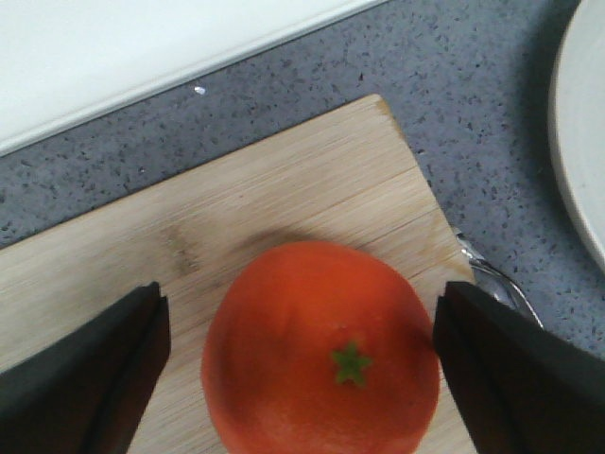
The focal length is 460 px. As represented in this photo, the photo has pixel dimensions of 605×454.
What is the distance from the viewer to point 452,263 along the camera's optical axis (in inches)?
7.17

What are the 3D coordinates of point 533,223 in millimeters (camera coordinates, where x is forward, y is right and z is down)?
(208, 102, 8)

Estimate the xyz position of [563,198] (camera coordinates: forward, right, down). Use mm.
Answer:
(194, 108, -3)

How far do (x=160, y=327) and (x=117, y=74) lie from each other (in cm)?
12.1

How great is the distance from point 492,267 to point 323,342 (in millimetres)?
119

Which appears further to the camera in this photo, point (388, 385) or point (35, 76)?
point (35, 76)

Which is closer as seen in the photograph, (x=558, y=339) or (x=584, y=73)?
(x=558, y=339)

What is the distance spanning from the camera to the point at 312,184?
0.589 ft

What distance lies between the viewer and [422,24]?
0.216 m

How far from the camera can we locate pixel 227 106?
0.638ft

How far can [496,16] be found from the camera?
22.2 centimetres

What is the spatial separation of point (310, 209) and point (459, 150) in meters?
0.078

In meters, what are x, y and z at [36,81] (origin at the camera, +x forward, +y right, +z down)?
(0.184, -0.105, -0.049)

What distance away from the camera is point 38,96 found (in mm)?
182

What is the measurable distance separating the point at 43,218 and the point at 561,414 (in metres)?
0.176

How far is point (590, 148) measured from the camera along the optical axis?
8.52 inches

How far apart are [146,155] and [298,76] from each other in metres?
0.072

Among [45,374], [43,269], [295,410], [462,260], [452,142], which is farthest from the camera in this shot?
[452,142]

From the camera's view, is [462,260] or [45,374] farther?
[462,260]

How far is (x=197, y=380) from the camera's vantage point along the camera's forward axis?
164 mm

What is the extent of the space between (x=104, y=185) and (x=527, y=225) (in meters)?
0.180

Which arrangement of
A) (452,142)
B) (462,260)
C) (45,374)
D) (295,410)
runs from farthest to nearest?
1. (452,142)
2. (462,260)
3. (295,410)
4. (45,374)

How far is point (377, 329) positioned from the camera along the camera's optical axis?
10.7 cm
